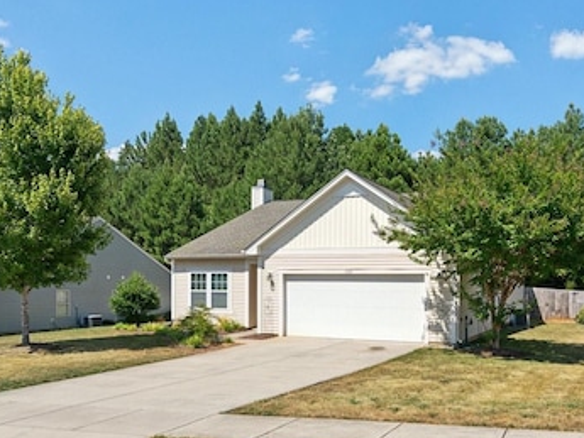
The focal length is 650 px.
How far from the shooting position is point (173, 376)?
1378 cm

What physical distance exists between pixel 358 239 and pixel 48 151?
30.8 ft

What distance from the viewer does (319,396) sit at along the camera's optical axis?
10445 millimetres

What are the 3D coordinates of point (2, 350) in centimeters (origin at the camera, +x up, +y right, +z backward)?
(-406, -880, -2047)

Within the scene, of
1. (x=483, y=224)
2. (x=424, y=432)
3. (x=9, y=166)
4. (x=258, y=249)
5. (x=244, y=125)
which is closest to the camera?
(x=424, y=432)

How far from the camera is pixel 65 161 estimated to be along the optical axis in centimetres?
1944

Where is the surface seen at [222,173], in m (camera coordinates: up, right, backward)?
(3.58, -5.39, -51.88)

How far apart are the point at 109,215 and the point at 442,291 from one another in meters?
30.6

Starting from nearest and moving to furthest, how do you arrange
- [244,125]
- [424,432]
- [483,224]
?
[424,432] < [483,224] < [244,125]

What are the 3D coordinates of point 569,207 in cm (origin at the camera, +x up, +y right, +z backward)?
(27, 633, -1432)

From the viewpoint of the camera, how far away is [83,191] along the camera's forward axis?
1963 cm

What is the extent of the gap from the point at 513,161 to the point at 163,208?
3010 centimetres

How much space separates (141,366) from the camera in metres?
15.7

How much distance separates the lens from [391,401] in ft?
32.2

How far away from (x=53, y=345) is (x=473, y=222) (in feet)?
45.7

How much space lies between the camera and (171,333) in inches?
855

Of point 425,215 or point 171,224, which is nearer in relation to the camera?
point 425,215

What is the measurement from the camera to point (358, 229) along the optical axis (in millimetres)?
20115

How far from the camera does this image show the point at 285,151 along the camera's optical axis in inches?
1808

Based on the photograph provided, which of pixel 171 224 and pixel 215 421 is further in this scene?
pixel 171 224

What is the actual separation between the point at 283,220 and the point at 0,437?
1354cm

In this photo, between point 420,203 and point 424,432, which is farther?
point 420,203

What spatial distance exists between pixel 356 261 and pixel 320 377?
7717mm
